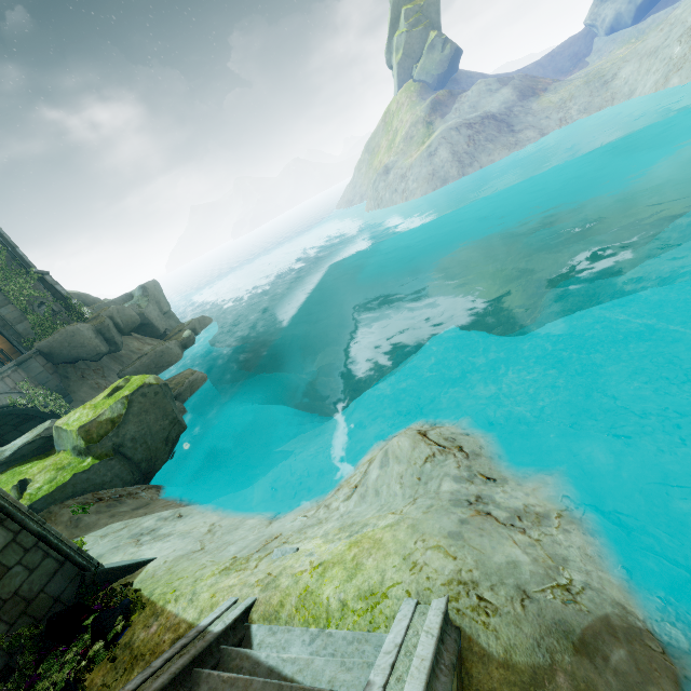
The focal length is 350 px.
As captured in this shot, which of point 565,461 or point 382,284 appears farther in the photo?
point 382,284

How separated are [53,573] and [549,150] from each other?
39.5 m

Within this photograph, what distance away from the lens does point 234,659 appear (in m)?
3.77

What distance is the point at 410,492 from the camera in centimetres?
614

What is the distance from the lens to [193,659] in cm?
367

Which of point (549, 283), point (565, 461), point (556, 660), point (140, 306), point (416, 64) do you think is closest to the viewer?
point (556, 660)

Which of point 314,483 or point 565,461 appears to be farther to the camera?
point 314,483

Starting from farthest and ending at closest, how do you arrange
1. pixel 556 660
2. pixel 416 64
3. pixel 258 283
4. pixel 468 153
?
1. pixel 258 283
2. pixel 416 64
3. pixel 468 153
4. pixel 556 660

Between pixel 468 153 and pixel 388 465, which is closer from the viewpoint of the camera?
pixel 388 465

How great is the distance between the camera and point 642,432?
595 centimetres

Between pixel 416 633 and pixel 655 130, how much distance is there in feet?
118

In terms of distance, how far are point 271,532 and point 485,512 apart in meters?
4.12

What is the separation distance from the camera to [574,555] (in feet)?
14.7

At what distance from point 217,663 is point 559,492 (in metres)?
5.24

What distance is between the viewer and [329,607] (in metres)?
4.14

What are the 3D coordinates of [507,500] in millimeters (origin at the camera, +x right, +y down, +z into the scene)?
(2486, 2370, 5285)

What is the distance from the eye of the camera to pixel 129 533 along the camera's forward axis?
8352mm

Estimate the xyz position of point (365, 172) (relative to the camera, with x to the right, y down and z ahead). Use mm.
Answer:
(3579, -31050, 61906)

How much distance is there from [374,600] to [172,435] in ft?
33.2

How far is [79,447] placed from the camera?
10164 millimetres

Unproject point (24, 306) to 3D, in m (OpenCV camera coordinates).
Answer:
(-20.02, -2.46, 21.53)

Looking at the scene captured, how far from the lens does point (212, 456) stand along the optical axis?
1341cm

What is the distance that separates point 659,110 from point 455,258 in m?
17.5
